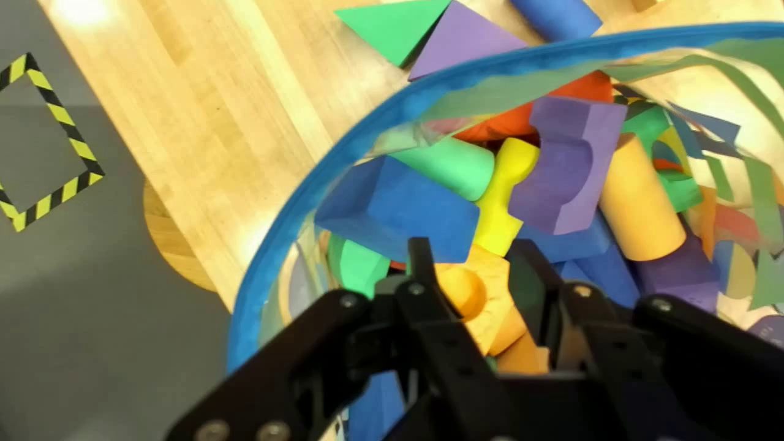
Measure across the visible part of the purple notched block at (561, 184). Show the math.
Real size: about 7.7 cm
Edges: (549, 233), (582, 99)
Size in pixels = sqrt((582 - 549)^2 + (233 - 99)^2) = 138 px
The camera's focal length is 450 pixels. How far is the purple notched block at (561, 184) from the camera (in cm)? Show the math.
Distance = focal length * real size / size in pixels = 450 * 7.7 / 138 = 25.1 cm
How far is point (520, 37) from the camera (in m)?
0.403
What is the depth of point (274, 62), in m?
0.441
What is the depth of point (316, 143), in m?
0.454
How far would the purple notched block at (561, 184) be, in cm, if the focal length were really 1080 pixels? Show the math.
Distance = focal length * real size / size in pixels = 1080 * 7.7 / 138 = 60.3 cm
